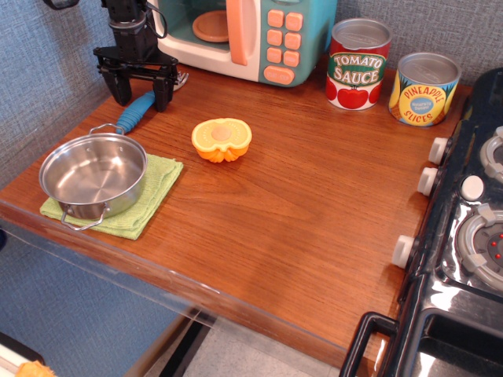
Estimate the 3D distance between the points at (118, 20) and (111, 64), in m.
0.068
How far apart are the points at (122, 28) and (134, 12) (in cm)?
2.1
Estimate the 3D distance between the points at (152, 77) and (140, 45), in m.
0.042
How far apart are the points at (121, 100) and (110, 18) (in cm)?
10.7
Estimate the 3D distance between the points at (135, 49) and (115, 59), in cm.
3.4
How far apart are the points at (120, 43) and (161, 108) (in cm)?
8.8
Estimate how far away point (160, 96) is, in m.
0.555
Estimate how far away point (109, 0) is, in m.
0.481
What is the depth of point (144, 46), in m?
0.527
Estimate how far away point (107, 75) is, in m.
0.554
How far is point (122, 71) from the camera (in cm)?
55.6
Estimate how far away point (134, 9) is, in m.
0.489
